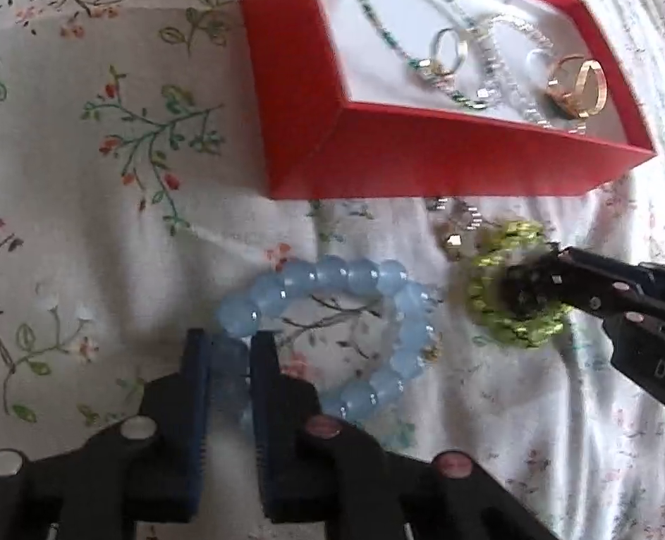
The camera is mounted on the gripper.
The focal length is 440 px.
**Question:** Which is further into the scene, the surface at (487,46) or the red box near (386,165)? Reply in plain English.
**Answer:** Between the red box near (386,165) and the surface at (487,46), the one that lies farther from the camera is the surface at (487,46).

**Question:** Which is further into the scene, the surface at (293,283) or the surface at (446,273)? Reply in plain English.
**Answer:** Between the surface at (446,273) and the surface at (293,283), the one that lies farther from the camera is the surface at (446,273).

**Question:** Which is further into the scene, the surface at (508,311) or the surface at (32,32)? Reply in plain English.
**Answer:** Between the surface at (32,32) and the surface at (508,311), the one that lies farther from the camera is the surface at (508,311).

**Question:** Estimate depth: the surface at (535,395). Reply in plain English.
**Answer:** In this image, the depth of the surface at (535,395) is roughly 0.168m.

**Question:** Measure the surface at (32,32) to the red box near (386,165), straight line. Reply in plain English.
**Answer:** Measured in 3D, the distance from the surface at (32,32) to the red box near (386,165) is 0.132m.

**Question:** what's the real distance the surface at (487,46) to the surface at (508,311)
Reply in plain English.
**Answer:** The 3D distance between the surface at (487,46) and the surface at (508,311) comes to 0.104m.

